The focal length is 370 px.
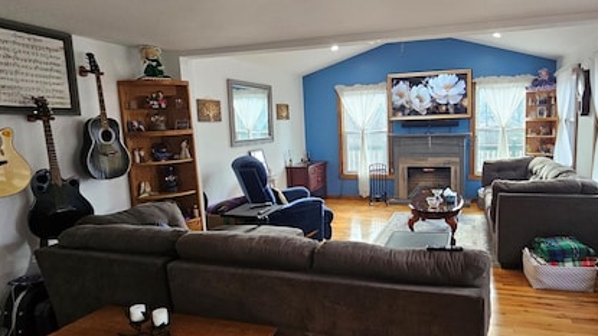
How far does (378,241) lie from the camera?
4258 millimetres

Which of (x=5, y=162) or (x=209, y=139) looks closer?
(x=5, y=162)

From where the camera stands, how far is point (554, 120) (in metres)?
4.82

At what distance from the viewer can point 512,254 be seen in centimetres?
317

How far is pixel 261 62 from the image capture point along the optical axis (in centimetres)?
562

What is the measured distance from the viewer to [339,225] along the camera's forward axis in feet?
16.6

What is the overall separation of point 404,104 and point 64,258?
5.01 metres

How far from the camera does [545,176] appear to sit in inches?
153

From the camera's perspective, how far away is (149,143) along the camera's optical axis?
3873 millimetres

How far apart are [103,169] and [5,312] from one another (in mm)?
1122

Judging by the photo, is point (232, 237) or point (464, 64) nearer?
point (232, 237)

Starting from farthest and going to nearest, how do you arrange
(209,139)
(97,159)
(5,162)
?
(209,139) > (97,159) > (5,162)

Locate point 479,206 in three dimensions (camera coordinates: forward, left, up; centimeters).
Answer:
(528, -273, -59)

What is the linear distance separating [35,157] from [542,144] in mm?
5886

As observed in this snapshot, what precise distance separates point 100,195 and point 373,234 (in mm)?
2855

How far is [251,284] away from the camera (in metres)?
1.81

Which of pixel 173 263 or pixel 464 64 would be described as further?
pixel 464 64

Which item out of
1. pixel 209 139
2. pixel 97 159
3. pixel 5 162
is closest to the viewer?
pixel 5 162

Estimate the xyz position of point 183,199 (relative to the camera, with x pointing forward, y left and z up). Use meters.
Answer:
(3.96, 1.10, -0.31)

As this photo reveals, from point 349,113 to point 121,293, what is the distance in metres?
5.03

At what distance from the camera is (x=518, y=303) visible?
2.60m

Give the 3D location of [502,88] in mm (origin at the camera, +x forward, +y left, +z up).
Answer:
(5403, -3187, 1244)

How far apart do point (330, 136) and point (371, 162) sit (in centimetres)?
88
